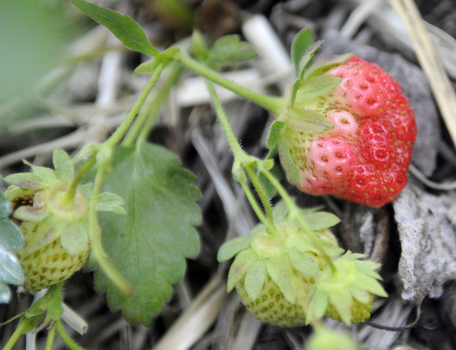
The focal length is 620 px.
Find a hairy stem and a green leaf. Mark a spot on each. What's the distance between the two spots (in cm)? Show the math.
Hairy stem: at (97, 240), depth ≈ 11.1 cm
Green leaf: at (149, 228), depth ≈ 13.2 cm
Difference across the image ≈ 0.7 cm
Depth difference = 13.2 - 11.1 = 2.1 cm
Distance = √(difference across the image² + depth difference²) = √(0.7² + 2.1²) = 2.2 cm
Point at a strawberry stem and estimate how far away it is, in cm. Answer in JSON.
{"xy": [240, 151], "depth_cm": 11.9}
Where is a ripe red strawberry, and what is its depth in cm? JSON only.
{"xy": [352, 136], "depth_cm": 12.5}
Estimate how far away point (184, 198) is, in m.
0.14
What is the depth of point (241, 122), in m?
0.17
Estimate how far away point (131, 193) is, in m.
0.14
